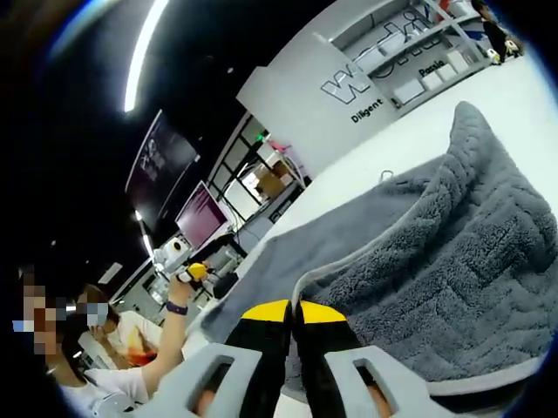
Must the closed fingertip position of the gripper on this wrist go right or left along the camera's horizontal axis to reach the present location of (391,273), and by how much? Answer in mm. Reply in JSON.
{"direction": "right", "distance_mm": 69}

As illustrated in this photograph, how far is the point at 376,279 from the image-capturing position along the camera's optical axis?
13.2 cm

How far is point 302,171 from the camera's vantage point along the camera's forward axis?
9.684 feet

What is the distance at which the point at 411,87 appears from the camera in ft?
4.641

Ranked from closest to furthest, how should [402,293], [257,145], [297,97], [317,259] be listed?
[402,293], [317,259], [297,97], [257,145]

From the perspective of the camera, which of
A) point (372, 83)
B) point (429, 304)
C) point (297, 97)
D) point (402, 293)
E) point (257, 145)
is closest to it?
point (429, 304)

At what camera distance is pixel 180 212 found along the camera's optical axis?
992 mm

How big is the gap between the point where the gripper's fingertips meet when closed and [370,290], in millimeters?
54

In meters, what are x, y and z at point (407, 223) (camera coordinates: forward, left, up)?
(0.138, -0.101, -0.005)

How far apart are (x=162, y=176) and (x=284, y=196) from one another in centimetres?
206.2

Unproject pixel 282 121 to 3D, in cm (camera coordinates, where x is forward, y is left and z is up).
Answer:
(260.8, 12.2, 149.3)

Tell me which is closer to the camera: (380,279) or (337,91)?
(380,279)

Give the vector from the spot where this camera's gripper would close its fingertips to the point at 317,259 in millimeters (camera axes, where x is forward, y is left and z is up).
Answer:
(128, -27, -4)

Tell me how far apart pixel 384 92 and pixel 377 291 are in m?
2.701

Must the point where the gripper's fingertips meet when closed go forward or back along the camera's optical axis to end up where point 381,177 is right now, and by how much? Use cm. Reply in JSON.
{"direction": "forward", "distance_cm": 23.0}

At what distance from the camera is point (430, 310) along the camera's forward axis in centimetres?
8.1

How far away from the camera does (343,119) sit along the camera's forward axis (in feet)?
7.586

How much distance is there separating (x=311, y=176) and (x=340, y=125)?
0.941 meters

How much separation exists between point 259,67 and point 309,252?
317.6 centimetres

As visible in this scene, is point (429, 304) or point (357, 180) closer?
point (429, 304)

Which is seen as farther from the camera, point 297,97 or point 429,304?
point 297,97

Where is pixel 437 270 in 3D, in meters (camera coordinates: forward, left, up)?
(0.099, -0.106, -0.039)

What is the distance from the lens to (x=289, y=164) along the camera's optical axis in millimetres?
2772

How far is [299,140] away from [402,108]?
1.615 m

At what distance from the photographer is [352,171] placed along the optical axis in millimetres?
597

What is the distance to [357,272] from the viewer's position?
0.146m

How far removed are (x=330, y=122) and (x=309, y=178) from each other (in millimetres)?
1013
